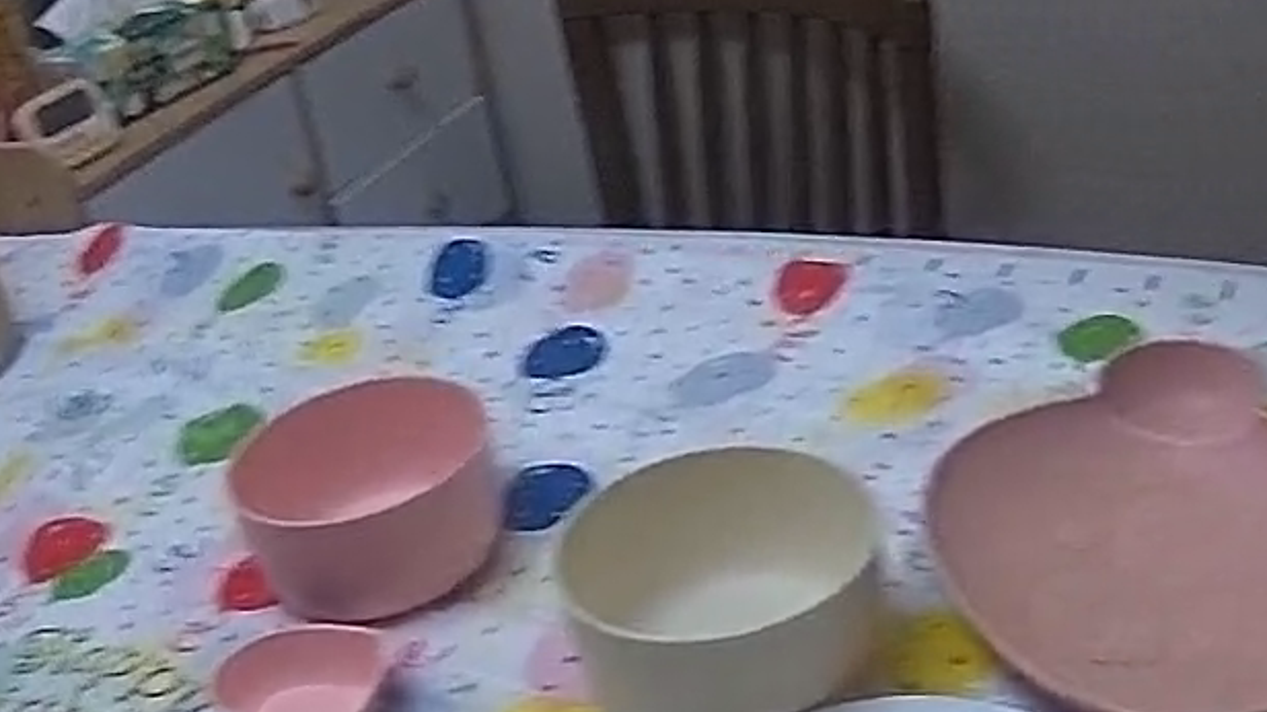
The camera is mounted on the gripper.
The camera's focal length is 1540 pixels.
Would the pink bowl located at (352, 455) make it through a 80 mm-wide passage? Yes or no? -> No
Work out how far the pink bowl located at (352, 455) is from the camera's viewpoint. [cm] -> 63.4 cm
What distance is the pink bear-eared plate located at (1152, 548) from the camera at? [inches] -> 22.0 in
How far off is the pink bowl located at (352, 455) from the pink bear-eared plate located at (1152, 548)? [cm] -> 33.1 cm
